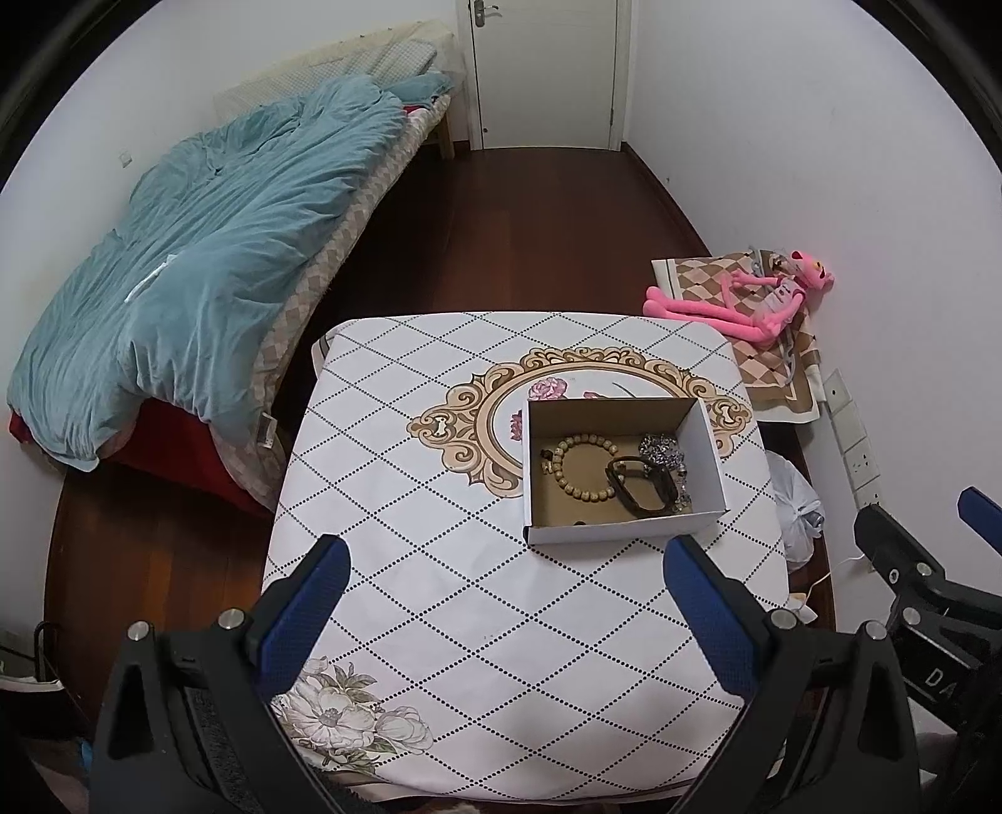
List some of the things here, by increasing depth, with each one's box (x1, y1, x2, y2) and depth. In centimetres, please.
white cardboard box: [522, 397, 728, 545], 36.8 cm
silver jewelry: [638, 433, 691, 510], 39.3 cm
wooden bead bracelet: [549, 434, 618, 502], 39.4 cm
white plastic bag: [765, 451, 824, 572], 60.0 cm
pink panther plush toy: [643, 251, 834, 346], 61.7 cm

